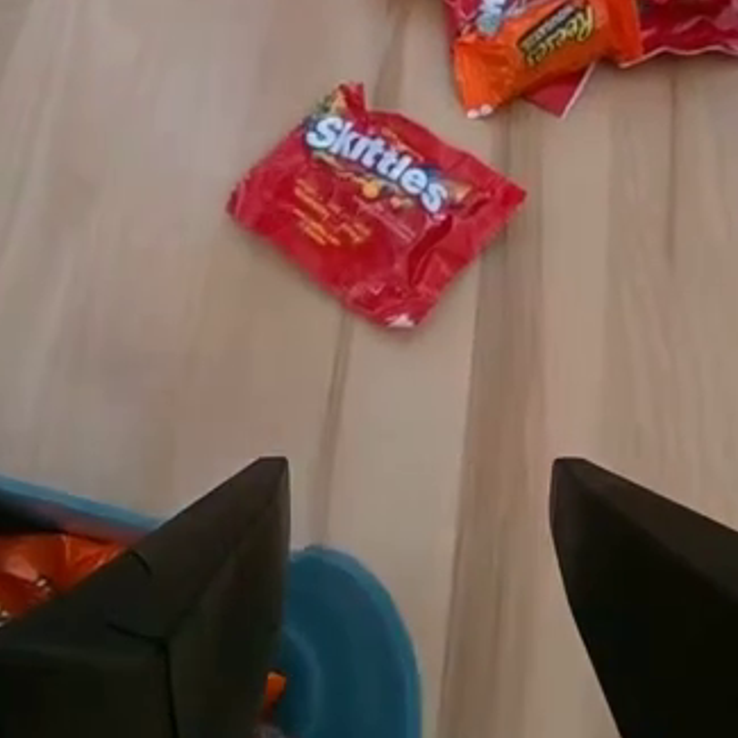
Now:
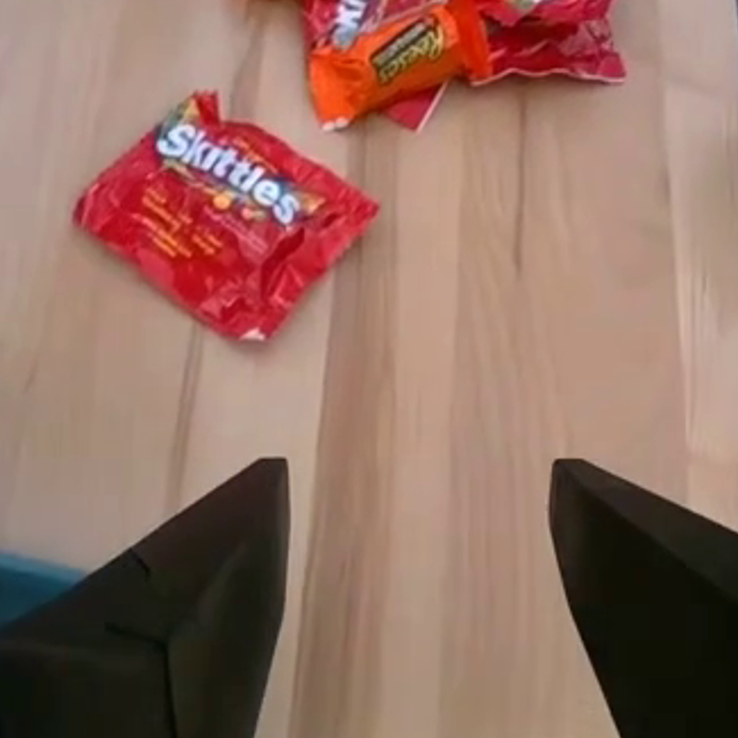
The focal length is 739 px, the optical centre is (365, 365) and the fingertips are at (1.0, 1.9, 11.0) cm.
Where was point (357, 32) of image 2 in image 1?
[502, 18]
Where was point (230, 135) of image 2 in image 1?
[378, 125]
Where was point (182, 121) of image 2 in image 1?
[330, 113]
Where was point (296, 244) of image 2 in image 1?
[443, 232]
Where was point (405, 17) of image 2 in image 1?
out of view
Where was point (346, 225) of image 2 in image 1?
[492, 213]
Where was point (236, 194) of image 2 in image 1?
[384, 183]
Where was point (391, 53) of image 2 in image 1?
[539, 37]
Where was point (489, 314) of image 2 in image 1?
[641, 304]
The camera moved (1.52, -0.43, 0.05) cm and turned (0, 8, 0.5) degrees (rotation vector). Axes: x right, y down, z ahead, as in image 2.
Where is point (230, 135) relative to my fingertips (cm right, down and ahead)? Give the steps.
Same point in image 1: (378, 125)
Lens distortion: small
Without the rotation = (378, 125) rotated by (0, -8, -0.5) degrees = (272, 124)
Parallax in x = 272 - 230 = 42 px
Pixels from centre = 272 - 365 = -93 px
Depth = (focal length · move right - pixels from centre · move ahead) / parallax = (739 · 1.52 - (-93) · 0.05) / 42 = (1123.28 - (-4.65)) / 42 = 1127.93 / 42 = 26.9 cm
Right of the camera = (x - centre x) · depth / focal length = (230 - 365) · 26.9 / 739 = -4.9 cm
Down from the camera = (y - centre y) · depth / focal length = (135 - 365) · 26.9 / 739 = -8.4 cm
From the fingertips = (right, down, depth) - fingertips = (-4.9, -8.4, 26.9) - (1.0, 1.9, 11.0) = (-5.9, -10.3, 15.9) cm
Is that point where the fingertips would close? no
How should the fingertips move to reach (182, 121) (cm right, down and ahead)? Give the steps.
Same point in image 1: (330, 113)
Lens distortion: small
Without the rotation = (330, 113) rotated by (0, -8, -0.5) degrees = (223, 110)
Parallax in x = 223 - 182 = 41 px
Pixels from centre = 223 - 365 = -142 px
Depth = (focal length · move right - pixels from centre · move ahead) / parallax = (739 · 1.52 - (-142) · 0.05) / 41 = (1123.28 - (-7.1)) / 41 = 1130.38 / 41 = 27.6 cm
Right of the camera = (x - centre x) · depth / focal length = (182 - 365) · 27.6 / 739 = -6.8 cm
Down from the camera = (y - centre y) · depth / focal length = (121 - 365) · 27.6 / 739 = -9.1 cm
From the fingertips = (right, down, depth) - fingertips = (-6.8, -9.1, 27.6) - (1.0, 1.9, 11.0) = (-7.8, -11.0, 16.6) cm
Is that point where the fingertips would close? no
